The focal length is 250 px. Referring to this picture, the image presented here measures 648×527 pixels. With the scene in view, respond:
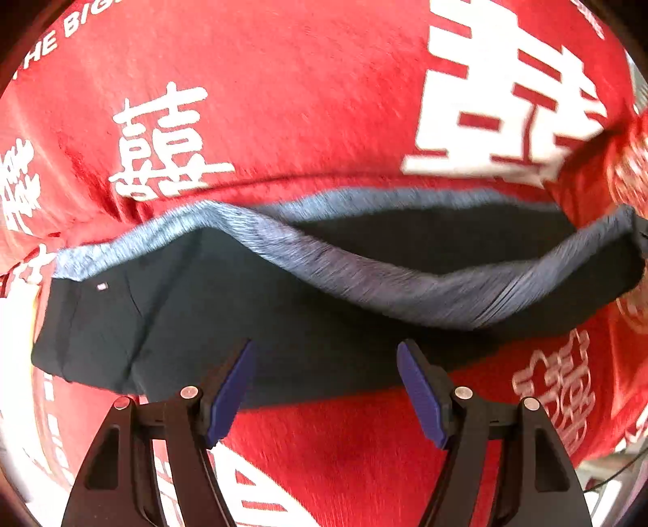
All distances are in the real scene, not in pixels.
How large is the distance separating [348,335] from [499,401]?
6.62 inches

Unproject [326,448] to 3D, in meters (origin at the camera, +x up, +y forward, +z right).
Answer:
(-0.140, 0.168, 0.001)

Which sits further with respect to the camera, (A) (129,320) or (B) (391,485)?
(A) (129,320)

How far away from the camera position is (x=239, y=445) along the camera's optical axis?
16.9 cm

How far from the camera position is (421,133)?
21.6 cm

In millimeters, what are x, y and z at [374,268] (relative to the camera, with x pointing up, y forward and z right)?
(6, 190, 37)

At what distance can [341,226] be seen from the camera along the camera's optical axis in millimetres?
229

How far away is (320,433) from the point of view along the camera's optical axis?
17.3 centimetres

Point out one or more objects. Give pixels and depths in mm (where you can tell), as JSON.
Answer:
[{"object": "pants", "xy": [227, 320], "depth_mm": 191}, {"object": "blue-grey patterned side band", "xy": [365, 280]}, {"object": "red blanket", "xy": [304, 122], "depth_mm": 200}]

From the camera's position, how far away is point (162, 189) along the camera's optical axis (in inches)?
9.22

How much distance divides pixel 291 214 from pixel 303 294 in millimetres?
84

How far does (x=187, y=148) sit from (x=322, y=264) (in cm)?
18.9

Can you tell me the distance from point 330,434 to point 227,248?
186 mm

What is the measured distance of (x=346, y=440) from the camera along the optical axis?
6.71 inches

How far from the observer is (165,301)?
0.658 ft

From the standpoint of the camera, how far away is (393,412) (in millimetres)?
178
